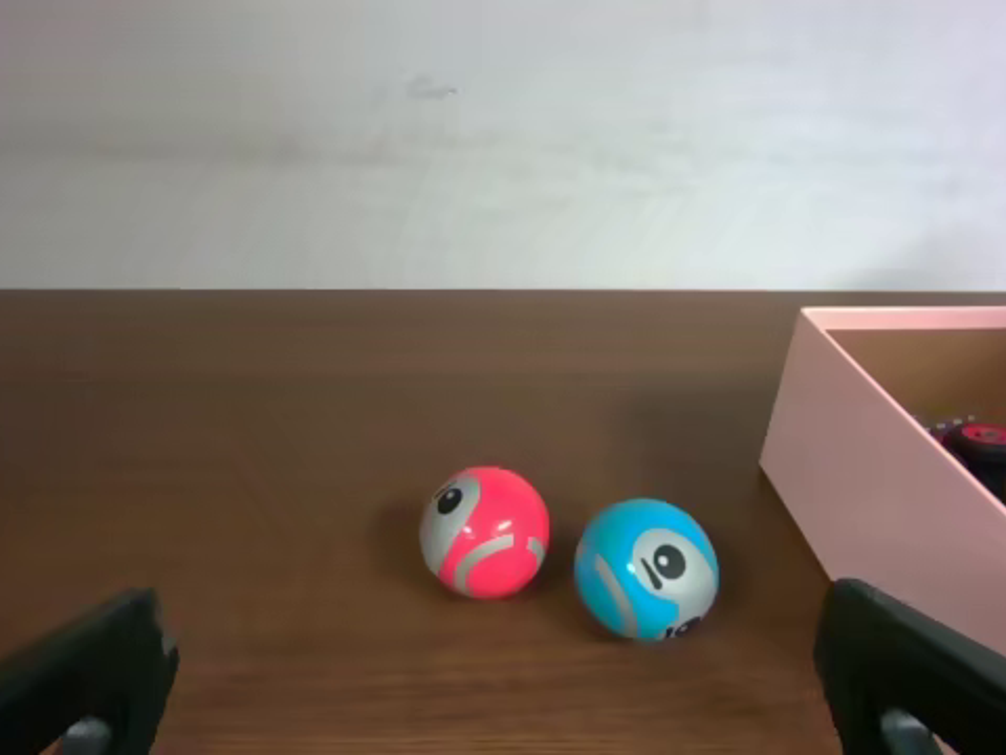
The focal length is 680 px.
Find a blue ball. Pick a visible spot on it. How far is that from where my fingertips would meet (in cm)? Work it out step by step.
Where the fingertips would meet: at (495, 620), depth ≈ 9.5 cm
Blue ball: at (646, 563), depth ≈ 26.8 cm
Forward = object depth − fingertip depth = 26.8 − 9.5 = 17.3 cm
Right of the fingertips ≈ 5.8 cm
Down from the fingertips ≈ 3.9 cm
Total distance = √(forward² + right² + down²) = √(17.3² + 5.8² + 3.9²) = 18.7 cm
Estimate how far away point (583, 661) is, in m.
0.284
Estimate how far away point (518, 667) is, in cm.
28.1
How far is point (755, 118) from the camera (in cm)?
56.0
